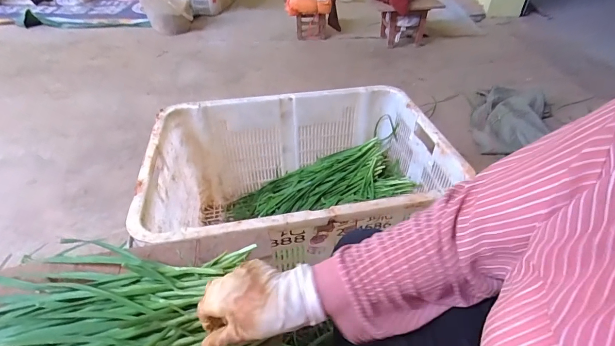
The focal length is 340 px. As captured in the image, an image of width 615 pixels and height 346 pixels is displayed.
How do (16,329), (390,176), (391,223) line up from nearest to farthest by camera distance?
(16,329)
(391,223)
(390,176)

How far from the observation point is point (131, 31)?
2.211 metres

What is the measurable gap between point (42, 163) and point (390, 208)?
4.225 feet

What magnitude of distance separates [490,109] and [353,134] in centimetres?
79.1

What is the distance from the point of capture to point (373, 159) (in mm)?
1009

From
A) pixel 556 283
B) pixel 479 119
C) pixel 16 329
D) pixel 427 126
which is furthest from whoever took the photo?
pixel 479 119

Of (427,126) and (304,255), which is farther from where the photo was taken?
(427,126)

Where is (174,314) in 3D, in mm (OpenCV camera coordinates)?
(-162, 171, 426)

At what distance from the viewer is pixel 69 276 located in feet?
1.578

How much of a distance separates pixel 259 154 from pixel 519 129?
105.0cm

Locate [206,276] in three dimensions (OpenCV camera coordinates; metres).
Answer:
(-0.139, 0.141, 0.479)

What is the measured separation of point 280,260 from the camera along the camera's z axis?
0.703 m

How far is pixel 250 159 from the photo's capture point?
1077 mm

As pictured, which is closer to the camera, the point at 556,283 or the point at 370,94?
the point at 556,283

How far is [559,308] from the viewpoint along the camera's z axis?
209 mm

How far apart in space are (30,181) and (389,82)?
1735mm

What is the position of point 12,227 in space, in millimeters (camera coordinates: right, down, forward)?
(-897, 166, 1076)

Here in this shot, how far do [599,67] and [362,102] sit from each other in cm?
135.3

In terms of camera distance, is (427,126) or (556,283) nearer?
(556,283)

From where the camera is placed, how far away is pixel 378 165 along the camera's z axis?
3.275 feet

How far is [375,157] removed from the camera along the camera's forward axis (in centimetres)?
100.9

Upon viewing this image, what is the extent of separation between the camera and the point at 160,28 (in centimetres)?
233.9

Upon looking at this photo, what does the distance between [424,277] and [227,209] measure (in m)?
0.851
